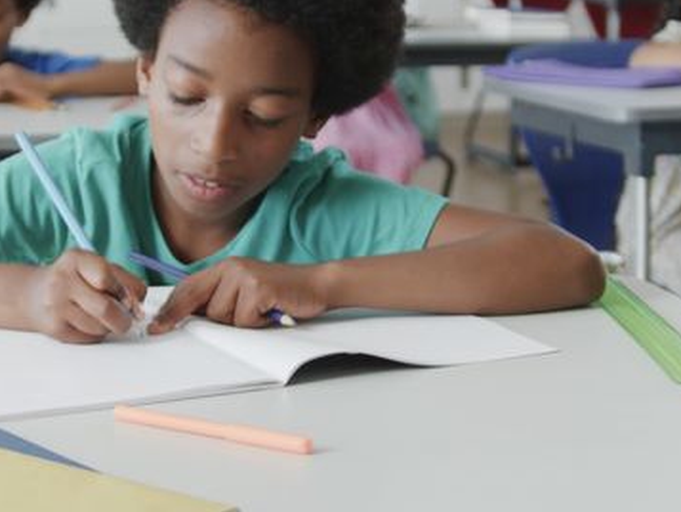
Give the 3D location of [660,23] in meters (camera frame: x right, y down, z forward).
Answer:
(0.57, -0.41, 3.37)

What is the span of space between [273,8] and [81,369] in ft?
1.21

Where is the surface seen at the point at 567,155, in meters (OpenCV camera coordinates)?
(0.35, -0.16, 2.93)

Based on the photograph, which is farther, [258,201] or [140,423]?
[258,201]

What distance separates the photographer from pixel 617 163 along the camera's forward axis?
296cm

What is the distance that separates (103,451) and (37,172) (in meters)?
0.53

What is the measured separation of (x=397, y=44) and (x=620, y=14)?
4175mm

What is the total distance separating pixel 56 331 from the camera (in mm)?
1294

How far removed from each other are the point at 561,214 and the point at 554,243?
1.52m

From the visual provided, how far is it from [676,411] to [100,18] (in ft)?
20.8

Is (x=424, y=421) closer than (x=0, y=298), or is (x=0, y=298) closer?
(x=424, y=421)

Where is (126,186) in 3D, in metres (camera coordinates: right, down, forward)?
(-0.18, -0.06, 1.56)

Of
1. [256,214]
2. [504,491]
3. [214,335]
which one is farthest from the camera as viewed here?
[256,214]

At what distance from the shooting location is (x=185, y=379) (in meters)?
1.19

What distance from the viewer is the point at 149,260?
1507mm

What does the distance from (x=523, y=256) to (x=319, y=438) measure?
1.30 ft

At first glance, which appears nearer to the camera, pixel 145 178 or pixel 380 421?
pixel 380 421

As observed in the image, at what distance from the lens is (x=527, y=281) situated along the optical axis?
1.42 meters

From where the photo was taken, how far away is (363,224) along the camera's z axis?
1559 millimetres

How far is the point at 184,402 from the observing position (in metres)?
1.16

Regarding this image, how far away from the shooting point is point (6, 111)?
104 inches

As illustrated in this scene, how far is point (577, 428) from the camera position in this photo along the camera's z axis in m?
1.10

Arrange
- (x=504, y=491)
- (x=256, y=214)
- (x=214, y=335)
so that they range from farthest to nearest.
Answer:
(x=256, y=214) → (x=214, y=335) → (x=504, y=491)
